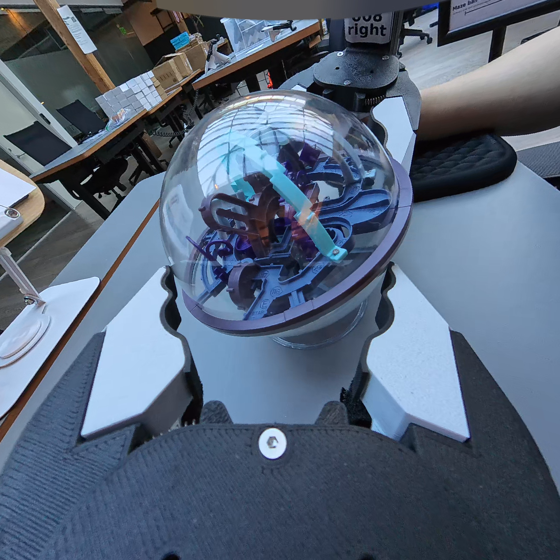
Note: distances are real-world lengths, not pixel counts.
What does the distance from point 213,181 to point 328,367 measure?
0.16m

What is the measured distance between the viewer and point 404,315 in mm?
89

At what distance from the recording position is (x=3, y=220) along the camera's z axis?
0.28m

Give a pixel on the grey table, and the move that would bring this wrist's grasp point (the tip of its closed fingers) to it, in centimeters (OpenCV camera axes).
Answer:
[469, 272], offset (16.1, 0.8, 4.6)

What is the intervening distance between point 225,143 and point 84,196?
8.669 ft

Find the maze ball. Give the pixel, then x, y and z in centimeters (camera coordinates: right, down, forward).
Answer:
[281, 206], at (0.1, -3.7, 11.9)

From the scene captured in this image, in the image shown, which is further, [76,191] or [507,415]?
[76,191]

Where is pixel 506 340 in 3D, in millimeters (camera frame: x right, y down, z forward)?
(154, 41, 160)

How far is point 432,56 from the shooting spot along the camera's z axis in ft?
8.77

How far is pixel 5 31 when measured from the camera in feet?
11.80

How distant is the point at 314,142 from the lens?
123 millimetres

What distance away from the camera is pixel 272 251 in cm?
12.3

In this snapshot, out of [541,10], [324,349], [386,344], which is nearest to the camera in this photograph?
[386,344]

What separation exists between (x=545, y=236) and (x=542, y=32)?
333.3cm

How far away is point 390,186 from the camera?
0.411 feet

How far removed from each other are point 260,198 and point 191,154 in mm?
48

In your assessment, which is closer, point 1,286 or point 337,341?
point 337,341

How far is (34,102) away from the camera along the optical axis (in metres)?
3.70

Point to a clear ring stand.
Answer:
(318, 339)

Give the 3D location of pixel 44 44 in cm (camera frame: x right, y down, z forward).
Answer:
(-409.6, -410.1, 408.6)
